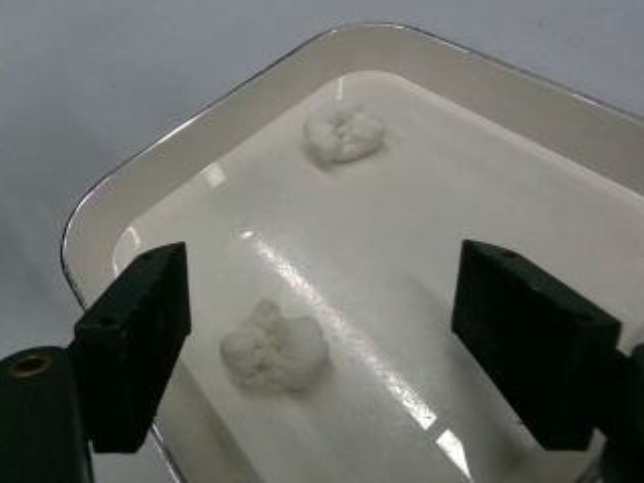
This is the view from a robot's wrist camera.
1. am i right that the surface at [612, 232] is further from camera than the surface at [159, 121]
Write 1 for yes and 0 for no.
0
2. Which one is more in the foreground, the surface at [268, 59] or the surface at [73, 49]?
The surface at [268, 59]
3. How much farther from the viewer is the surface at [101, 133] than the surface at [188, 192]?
0.031m
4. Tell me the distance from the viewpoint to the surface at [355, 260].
0.134m
